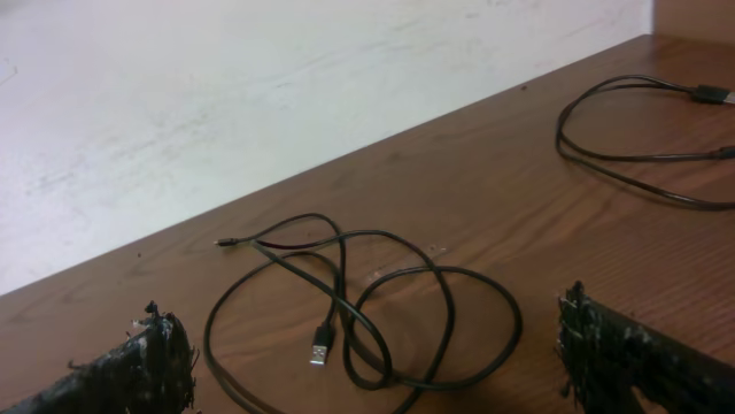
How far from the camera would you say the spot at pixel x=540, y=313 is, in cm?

26.9

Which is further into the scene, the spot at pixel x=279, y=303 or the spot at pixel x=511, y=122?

spot at pixel x=511, y=122

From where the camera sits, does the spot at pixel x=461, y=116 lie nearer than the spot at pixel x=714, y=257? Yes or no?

No.

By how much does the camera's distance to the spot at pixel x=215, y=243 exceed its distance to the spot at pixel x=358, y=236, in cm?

9.2

